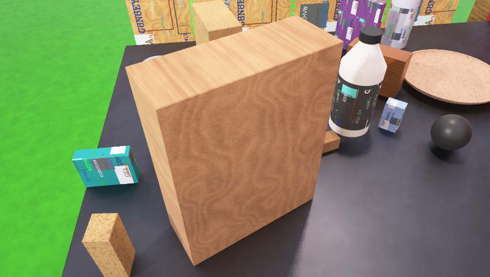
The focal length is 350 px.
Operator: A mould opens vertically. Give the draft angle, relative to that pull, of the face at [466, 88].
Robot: About 90 deg
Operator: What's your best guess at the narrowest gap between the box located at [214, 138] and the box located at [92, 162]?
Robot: About 3.6 inches
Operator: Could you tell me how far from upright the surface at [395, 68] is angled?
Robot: About 0 deg
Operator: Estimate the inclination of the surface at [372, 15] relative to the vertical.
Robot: About 0 deg
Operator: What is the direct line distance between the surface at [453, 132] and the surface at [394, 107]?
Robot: About 3.6 inches
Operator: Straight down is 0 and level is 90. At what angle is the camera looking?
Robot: About 47 deg
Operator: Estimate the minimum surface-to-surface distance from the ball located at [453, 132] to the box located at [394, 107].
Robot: About 1.8 inches
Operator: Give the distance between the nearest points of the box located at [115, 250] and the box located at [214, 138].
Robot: About 2.1 inches
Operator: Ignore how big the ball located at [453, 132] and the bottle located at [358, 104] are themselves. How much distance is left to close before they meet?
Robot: About 3.6 inches
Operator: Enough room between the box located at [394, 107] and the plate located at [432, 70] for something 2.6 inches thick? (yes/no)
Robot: Yes
